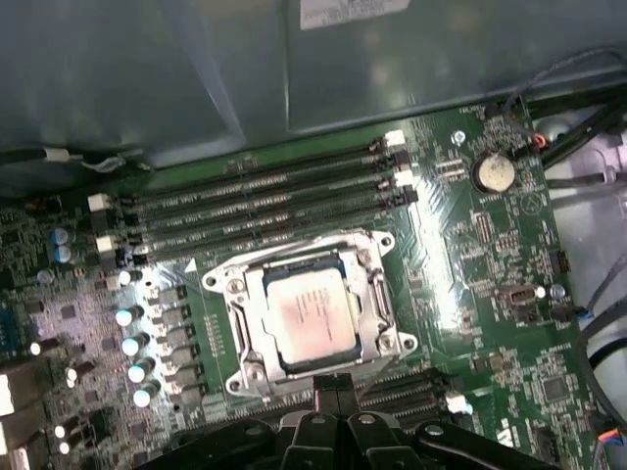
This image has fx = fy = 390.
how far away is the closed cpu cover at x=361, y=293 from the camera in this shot 199 mm
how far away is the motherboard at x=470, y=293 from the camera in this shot 210 mm
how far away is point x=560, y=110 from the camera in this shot 231 mm
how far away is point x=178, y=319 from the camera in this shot 194 mm
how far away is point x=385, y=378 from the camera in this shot 206 mm
